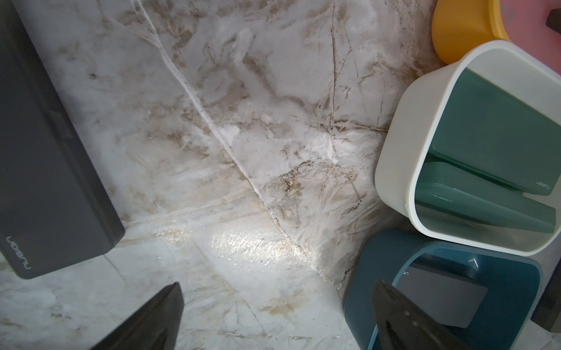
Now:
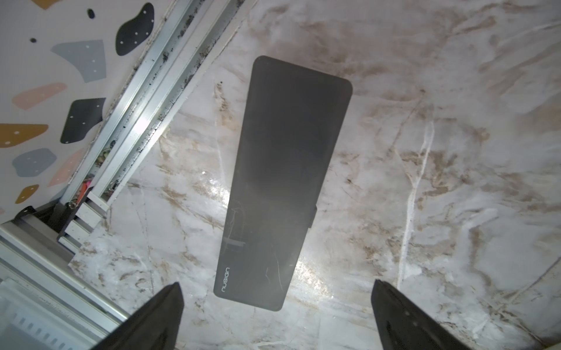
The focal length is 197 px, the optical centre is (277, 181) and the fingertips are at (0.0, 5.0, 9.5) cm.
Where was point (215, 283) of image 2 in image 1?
[13, 263]
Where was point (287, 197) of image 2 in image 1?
out of view
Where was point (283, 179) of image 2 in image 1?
out of view
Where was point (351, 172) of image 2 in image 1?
[87, 65]
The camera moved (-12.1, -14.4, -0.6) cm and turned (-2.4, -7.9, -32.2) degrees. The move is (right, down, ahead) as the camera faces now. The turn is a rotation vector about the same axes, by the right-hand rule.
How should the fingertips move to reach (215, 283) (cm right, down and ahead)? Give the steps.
Same point in image 1: (13, 263)
Lens distortion: small
With the camera's turn undone = (13, 263) rotated by (2.4, 7.9, 32.2) degrees = (77, 120)
Shift in y = 120 - 283 = -163 px
Pixels from centre = 120 - 181 = -61 px
Depth = (focal length * move down - pixels from centre * move ahead) / shift = (197 * (-14.4) - (-61) * (-0.6)) / (-163) = (-2836.8 - 36.6) / (-163) = -2873.4 / (-163) = 17.6 cm
Right of the camera: about -5.5 cm
Down from the camera: about 8.5 cm
From the fingertips = (right, down, depth) - fingertips = (-5.5, 8.5, 17.6) - (0.0, 5.0, 9.5) = (-5.5, 3.5, 8.1) cm
Between the fingers? no
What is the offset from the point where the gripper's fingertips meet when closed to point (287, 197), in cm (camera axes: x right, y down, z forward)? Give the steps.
Same point in image 1: out of view, so can't triangulate
Estimated depth: about 15.2 cm
Right of the camera = (x - centre x) * depth / focal length = (287 - 277) * 15.2 / 197 = 0.8 cm
Down from the camera = (y - centre y) * depth / focal length = (197 - 181) * 15.2 / 197 = 1.2 cm
From the fingertips = (right, down, depth) - fingertips = (0.8, 1.2, 15.2) - (0.0, 5.0, 9.5) = (0.8, -3.8, 5.7) cm
Between the fingers? no
